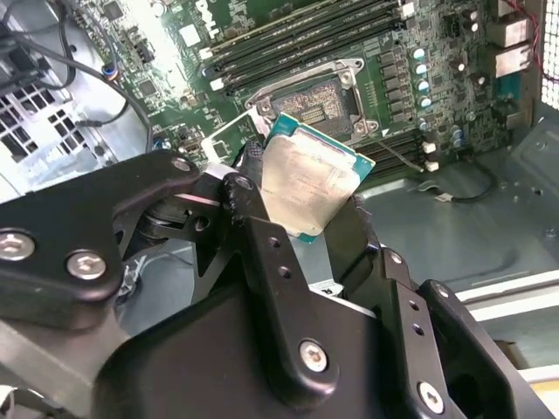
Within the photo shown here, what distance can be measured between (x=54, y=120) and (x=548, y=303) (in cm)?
39.1

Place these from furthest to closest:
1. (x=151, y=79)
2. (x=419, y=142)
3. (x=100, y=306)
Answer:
1. (x=419, y=142)
2. (x=151, y=79)
3. (x=100, y=306)

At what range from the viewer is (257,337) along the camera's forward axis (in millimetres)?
68

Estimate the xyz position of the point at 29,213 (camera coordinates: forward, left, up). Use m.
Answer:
(0.063, 0.046, -0.001)

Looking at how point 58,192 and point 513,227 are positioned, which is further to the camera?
point 513,227

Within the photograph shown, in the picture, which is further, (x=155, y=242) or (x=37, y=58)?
(x=37, y=58)

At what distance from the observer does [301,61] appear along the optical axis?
0.895ft

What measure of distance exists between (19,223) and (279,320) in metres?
0.049

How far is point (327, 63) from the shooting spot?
27.4 centimetres

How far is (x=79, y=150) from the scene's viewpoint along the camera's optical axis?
311 millimetres

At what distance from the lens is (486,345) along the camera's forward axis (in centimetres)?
9.4

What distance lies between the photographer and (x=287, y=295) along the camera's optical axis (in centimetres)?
7.2

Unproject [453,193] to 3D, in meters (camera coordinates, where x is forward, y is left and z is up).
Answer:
(0.298, -0.152, 0.013)

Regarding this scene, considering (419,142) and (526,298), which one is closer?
(526,298)

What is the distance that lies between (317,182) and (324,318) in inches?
2.86

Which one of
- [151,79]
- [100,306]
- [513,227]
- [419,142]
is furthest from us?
[419,142]

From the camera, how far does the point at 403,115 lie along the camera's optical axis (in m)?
0.295

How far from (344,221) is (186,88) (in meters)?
0.205

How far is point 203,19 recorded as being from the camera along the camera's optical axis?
0.846 feet

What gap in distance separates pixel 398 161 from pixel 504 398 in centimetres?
26.4

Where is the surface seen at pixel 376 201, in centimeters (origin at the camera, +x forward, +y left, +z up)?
(33.2, -9.5, 0.6)

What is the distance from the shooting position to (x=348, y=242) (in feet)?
0.451

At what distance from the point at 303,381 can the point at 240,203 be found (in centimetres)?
5.5
